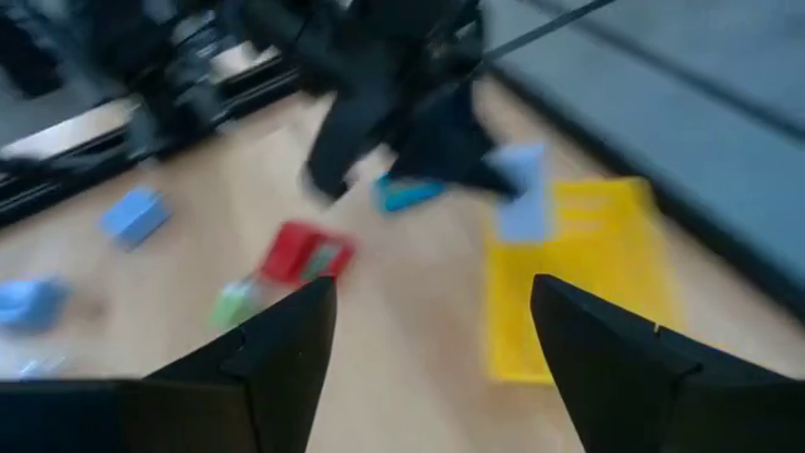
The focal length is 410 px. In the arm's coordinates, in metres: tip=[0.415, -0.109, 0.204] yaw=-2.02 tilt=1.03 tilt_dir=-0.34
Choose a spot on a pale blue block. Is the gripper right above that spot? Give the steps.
Pale blue block: pixel (138, 214)
Going straight down, the gripper lands at: (474, 443)
Gap right in the image ≈ -0.326 m
Gap up in the image ≈ 0.219 m
Image right, in the arm's axes = (cos(yaw), sin(yaw)) = (cos(-2.02), sin(-2.02)) = (-0.434, -0.901)
Image up, in the arm's axes = (-sin(yaw), cos(yaw)) = (0.901, -0.434)
Move = gap right × image right + gap up × image up = -0.326 × (-0.434, -0.901) + 0.219 × (0.901, -0.434) = (0.339, 0.199) m
Target = tip + move = (0.415, -0.109) + (0.339, 0.199) = (0.754, 0.090) m
Length of the move = √(0.339² + 0.199²) = 0.393 m
Lined up (within 0.02 m)? 0.393 ≥ 0.02, so no
